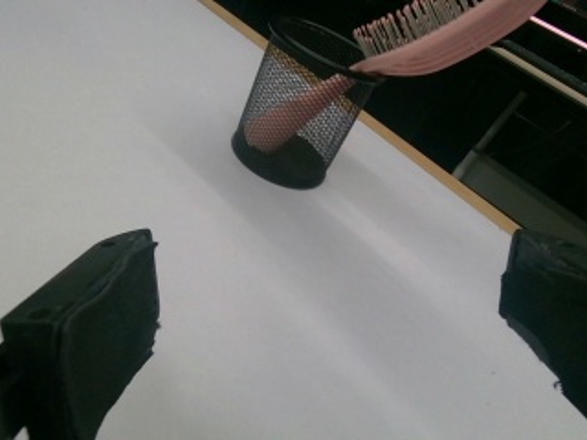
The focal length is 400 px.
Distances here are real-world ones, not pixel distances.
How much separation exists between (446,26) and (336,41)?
120mm

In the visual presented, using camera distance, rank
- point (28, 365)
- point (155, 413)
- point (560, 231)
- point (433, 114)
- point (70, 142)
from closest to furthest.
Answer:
point (28, 365) → point (155, 413) → point (70, 142) → point (560, 231) → point (433, 114)

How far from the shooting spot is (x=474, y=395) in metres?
0.223

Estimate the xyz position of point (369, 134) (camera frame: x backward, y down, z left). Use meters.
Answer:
(-0.457, -0.098, -0.087)

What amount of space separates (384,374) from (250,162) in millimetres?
177

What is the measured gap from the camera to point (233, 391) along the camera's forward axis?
17.2 cm

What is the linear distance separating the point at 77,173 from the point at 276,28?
0.155 metres

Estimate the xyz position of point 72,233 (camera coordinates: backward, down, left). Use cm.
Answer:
(-19.8, 0.7, 11.0)

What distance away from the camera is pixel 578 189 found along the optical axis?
1509 millimetres

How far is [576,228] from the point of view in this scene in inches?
58.66

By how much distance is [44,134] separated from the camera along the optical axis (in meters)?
0.242

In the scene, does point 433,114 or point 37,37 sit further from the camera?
point 433,114

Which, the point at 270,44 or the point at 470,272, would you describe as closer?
the point at 270,44

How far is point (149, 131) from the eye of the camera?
289mm

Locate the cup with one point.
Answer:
(301, 105)

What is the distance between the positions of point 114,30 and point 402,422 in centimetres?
41.5

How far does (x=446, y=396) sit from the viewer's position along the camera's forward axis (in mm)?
214

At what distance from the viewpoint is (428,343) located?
241 mm
